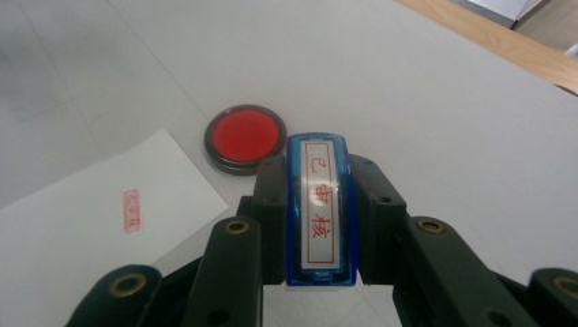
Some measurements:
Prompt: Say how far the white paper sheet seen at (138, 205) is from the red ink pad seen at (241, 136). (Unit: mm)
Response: ~96 millimeters.

